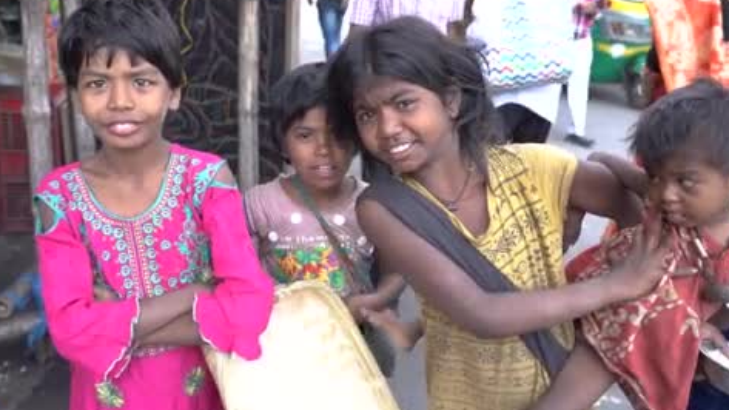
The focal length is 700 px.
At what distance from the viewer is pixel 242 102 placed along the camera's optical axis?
280cm

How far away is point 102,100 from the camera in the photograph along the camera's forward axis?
1.36 meters

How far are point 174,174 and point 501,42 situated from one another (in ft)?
8.61

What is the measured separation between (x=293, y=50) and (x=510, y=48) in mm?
1154

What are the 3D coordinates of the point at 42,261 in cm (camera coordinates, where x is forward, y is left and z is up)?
(135, 64, -11)

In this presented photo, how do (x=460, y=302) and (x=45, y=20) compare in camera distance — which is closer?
(x=460, y=302)

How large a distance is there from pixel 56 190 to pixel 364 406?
760 mm

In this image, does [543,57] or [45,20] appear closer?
[45,20]

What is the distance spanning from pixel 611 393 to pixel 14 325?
2428 mm

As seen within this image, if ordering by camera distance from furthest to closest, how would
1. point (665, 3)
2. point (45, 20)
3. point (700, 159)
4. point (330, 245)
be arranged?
point (665, 3) → point (45, 20) → point (330, 245) → point (700, 159)

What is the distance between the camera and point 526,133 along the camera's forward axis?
416 centimetres

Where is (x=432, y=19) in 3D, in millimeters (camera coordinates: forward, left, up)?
(4052, -390, 1073)

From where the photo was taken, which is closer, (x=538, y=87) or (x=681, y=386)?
(x=681, y=386)

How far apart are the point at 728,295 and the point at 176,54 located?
1.15m

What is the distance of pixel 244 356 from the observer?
1387mm

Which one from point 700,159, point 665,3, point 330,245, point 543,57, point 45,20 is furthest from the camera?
point 543,57

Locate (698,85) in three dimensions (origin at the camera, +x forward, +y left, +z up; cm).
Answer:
(129, -60, 22)

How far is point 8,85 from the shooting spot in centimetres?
390

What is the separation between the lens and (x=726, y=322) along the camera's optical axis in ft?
4.70

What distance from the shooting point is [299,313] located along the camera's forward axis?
1492mm

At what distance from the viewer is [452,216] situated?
1323 millimetres

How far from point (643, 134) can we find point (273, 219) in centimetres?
103

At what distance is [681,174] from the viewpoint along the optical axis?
123 centimetres
